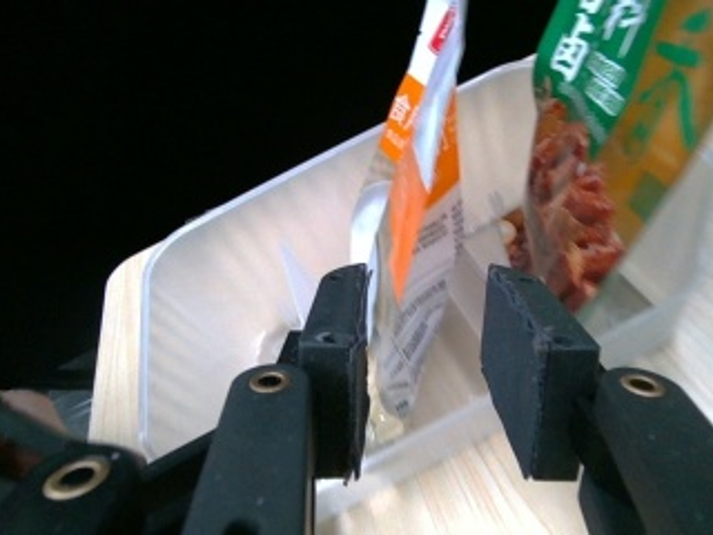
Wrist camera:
closer: the spot at pixel (495, 493) or the spot at pixel (475, 277)	the spot at pixel (495, 493)
the spot at pixel (228, 248) vs the spot at pixel (128, 393) nearer camera	the spot at pixel (228, 248)
camera range to the spot at pixel (665, 112)	13 cm
the spot at pixel (640, 221) vs the spot at pixel (515, 469) nearer camera	the spot at pixel (640, 221)
